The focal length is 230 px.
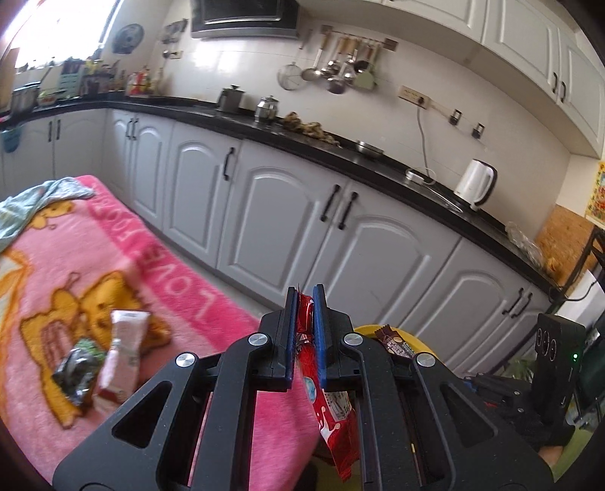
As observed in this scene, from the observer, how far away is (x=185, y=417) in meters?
0.045

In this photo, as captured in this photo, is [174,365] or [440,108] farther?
[440,108]

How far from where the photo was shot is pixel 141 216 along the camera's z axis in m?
1.134

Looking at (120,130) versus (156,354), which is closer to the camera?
(156,354)

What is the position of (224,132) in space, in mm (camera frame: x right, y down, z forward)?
(-283, -391, 748)

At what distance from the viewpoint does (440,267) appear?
65.6 cm

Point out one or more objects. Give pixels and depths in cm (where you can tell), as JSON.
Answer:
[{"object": "crumpled carton", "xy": [125, 355], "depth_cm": 16.1}, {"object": "black counter", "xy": [340, 147]}, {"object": "white kettle", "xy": [475, 185], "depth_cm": 81.4}, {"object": "dark foil wrapper", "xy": [76, 370]}, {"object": "red wrapper", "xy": [333, 416]}, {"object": "green cloth", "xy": [34, 204]}]

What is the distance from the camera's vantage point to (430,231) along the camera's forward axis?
0.632 meters

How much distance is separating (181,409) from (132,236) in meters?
0.386

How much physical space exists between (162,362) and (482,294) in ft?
2.937

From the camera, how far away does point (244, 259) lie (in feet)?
3.065

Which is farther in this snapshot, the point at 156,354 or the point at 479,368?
the point at 479,368

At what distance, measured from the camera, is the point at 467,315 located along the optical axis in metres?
0.668

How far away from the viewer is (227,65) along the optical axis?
3.844 feet

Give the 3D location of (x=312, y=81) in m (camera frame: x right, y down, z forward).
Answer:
(0.058, -0.875, 1.068)

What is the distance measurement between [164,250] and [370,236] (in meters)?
0.578

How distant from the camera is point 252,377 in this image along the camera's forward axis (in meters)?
0.064

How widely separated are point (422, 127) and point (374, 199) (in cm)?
67.1
